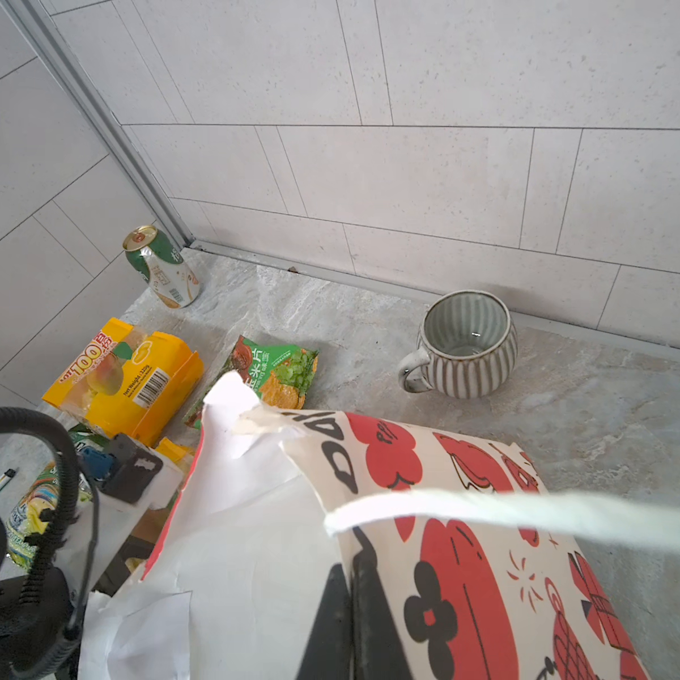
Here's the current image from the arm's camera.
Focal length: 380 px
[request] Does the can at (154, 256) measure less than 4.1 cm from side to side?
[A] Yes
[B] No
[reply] B
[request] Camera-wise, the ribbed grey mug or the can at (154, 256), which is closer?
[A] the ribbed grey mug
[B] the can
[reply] A
